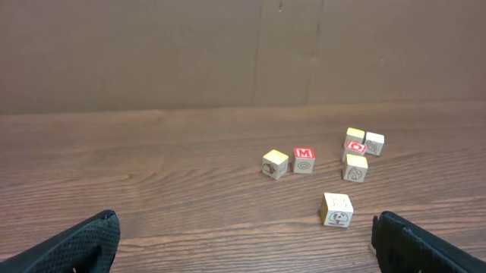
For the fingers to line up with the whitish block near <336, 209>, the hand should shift 11.2 cm to the right.
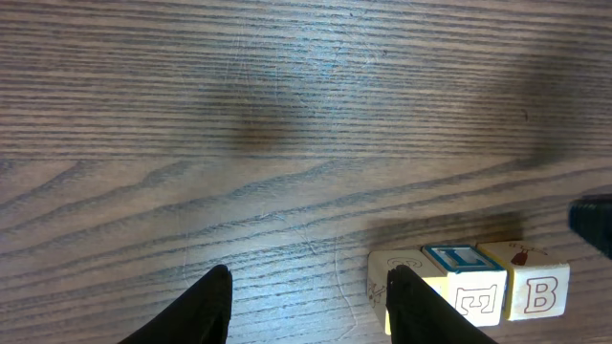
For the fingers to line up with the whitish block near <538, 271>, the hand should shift 11.5 cm to the right.
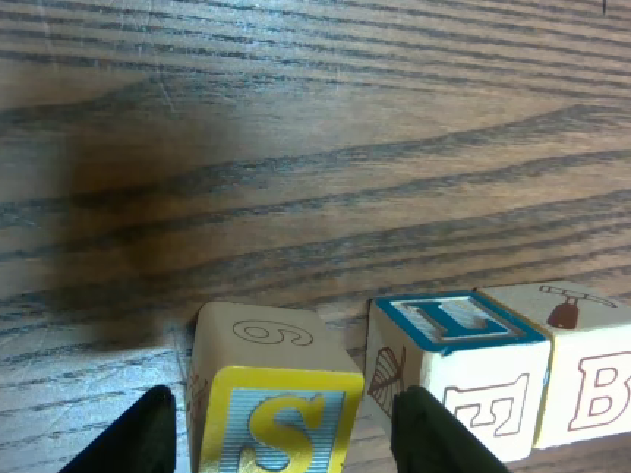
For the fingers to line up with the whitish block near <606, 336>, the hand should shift 7.3 cm to the right.
